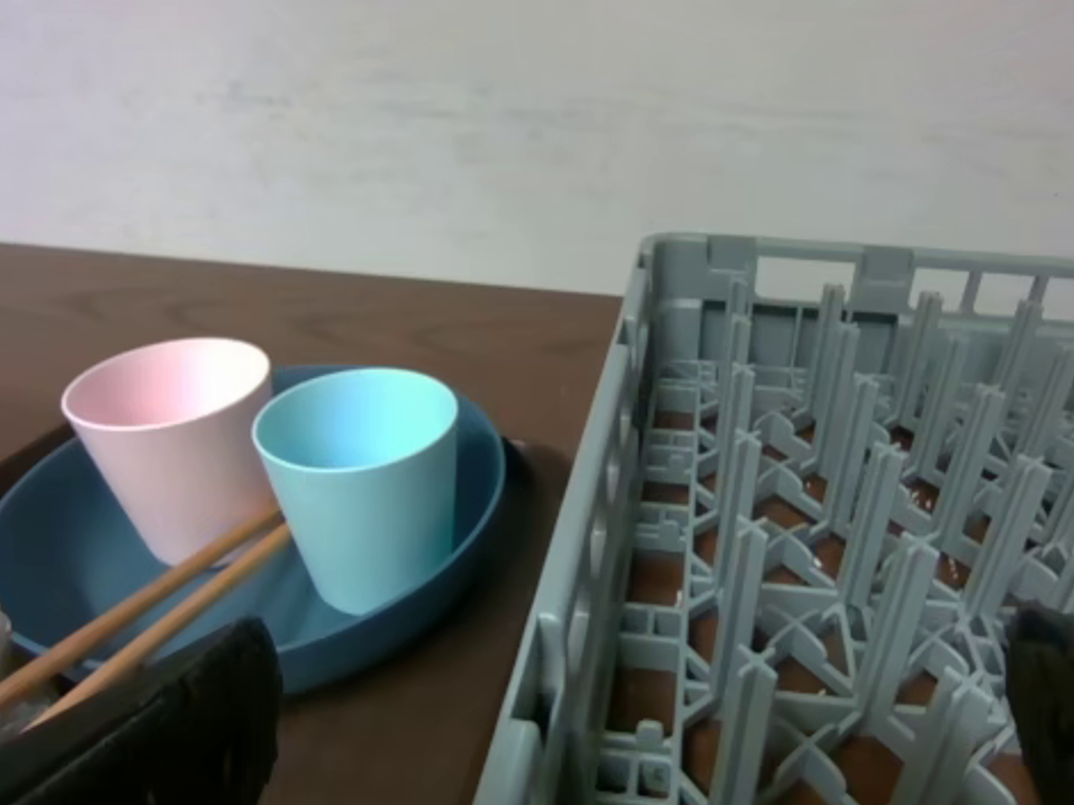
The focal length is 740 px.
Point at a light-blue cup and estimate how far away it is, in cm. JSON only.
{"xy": [356, 429], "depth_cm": 31.4}
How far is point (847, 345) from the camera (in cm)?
42.9
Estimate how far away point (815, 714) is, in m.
0.263
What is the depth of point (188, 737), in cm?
7.7
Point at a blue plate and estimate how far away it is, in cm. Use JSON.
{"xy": [64, 559], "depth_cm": 30.6}
